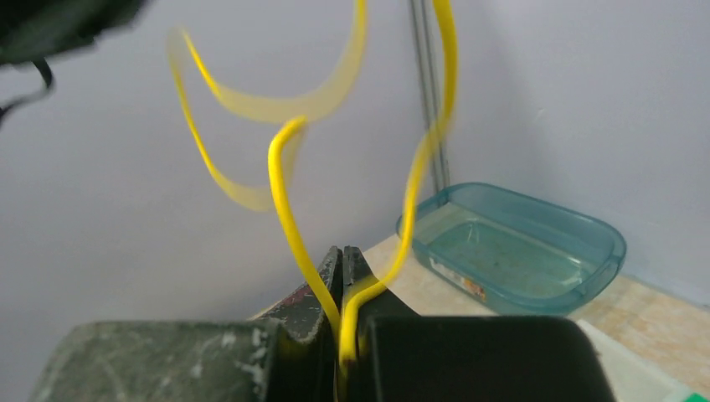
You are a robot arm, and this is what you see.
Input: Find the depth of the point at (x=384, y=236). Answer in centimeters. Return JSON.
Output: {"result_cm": 89.3}
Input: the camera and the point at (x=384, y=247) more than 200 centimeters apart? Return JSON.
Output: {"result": false}
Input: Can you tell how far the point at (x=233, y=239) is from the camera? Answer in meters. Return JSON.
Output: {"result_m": 0.703}
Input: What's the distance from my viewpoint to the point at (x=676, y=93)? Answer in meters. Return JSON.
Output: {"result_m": 0.468}
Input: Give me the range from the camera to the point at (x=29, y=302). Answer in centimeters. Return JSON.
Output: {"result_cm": 55.9}
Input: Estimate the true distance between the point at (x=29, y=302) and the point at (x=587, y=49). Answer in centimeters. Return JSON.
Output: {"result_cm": 93.7}
